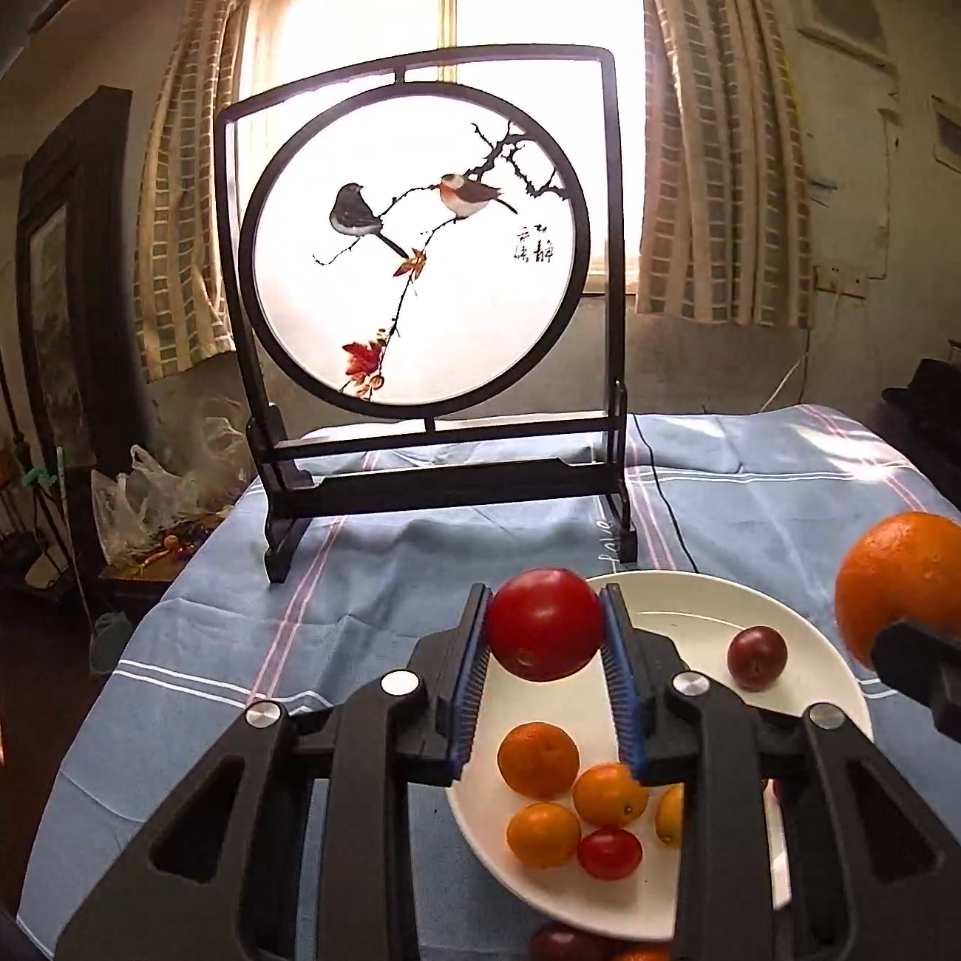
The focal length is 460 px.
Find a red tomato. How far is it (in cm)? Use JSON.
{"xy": [545, 623], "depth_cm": 10.2}
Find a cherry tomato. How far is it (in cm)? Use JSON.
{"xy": [610, 852], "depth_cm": 16.0}
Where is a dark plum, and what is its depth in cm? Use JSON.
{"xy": [755, 656], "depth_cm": 25.0}
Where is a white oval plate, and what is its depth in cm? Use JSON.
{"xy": [698, 599], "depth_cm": 31.5}
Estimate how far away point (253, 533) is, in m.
0.431
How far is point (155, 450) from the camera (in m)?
1.063
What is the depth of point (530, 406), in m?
1.135
